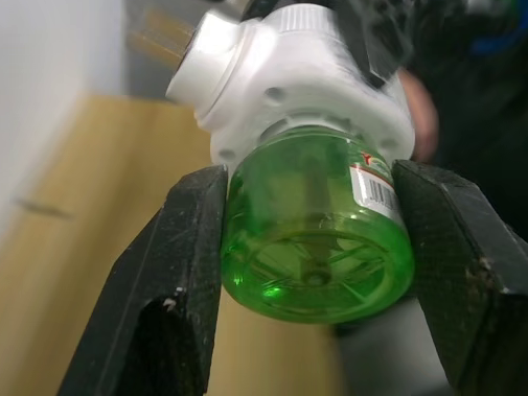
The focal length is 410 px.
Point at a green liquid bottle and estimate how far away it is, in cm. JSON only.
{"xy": [318, 233], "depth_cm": 7.7}
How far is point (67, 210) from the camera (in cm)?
42.0
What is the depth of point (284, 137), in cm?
9.3
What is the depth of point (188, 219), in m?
0.071
